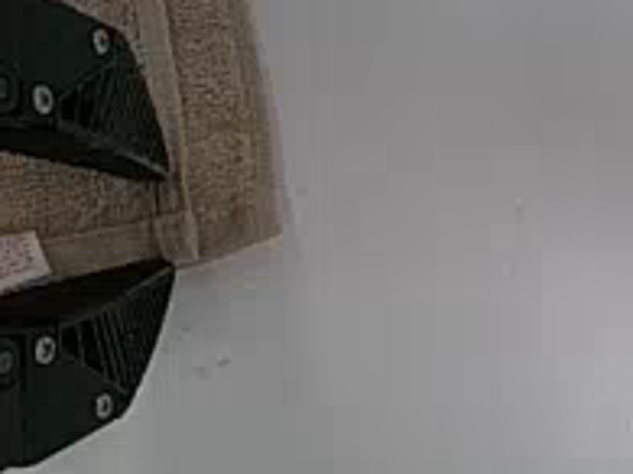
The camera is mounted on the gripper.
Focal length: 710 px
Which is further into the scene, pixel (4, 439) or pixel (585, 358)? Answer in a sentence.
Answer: It would be pixel (585, 358).
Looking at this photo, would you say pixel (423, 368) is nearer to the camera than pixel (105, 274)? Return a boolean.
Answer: false
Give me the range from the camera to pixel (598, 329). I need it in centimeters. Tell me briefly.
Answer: Roughly 24.1 centimetres.
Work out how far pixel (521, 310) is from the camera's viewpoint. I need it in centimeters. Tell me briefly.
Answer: 23.6 centimetres or so.
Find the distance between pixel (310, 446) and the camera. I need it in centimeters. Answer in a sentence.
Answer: It's 21.8 centimetres away.
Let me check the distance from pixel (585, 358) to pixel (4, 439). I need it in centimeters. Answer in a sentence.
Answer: That's roughly 18.3 centimetres.
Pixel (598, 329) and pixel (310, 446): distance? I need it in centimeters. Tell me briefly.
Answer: Roughly 10.9 centimetres in a straight line.
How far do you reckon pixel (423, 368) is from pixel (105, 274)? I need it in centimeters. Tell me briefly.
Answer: ~10.3 centimetres
